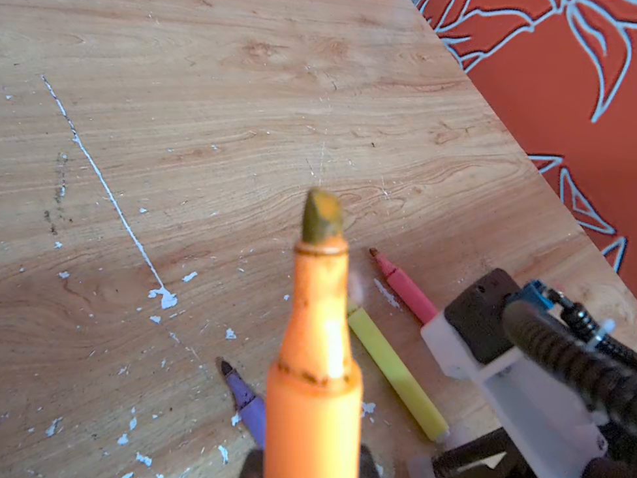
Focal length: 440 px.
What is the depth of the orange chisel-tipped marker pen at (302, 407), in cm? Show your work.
Physical size ≈ 1.4 cm
Edges: (266, 407), (359, 409)
Size in the image = sqrt((359 - 266)^2 + (409 - 407)^2) = 93 px
Distance from the camera = focal length * physical size / size in the image = 440 * 1.4 / 93 = 6.6 cm
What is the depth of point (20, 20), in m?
0.325
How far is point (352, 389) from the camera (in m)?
0.065
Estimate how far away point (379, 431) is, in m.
0.286
